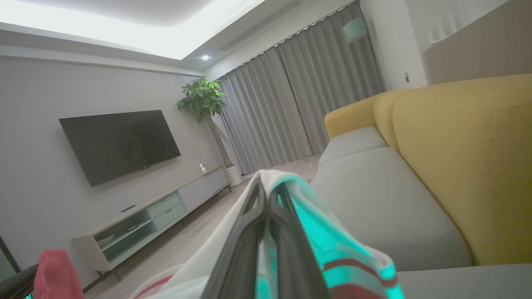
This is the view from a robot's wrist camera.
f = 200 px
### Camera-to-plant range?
3.51 meters.

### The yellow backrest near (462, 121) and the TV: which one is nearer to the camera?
The yellow backrest.

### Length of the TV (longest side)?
1.20 meters.

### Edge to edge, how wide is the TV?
0.73 meters.

